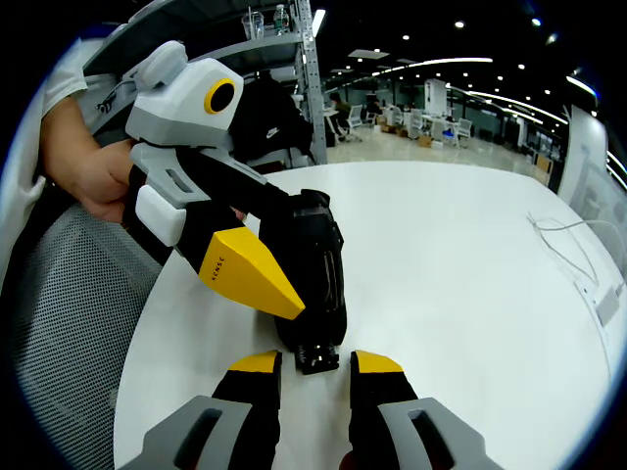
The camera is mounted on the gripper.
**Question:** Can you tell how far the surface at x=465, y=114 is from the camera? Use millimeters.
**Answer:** 3225

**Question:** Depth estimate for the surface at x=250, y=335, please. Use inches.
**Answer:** 6.1

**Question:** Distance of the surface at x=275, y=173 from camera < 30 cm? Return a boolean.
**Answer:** False

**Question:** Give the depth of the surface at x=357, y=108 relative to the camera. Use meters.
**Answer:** 3.358

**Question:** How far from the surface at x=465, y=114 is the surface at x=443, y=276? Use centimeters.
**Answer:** 568.8

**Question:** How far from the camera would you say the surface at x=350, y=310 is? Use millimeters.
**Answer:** 156

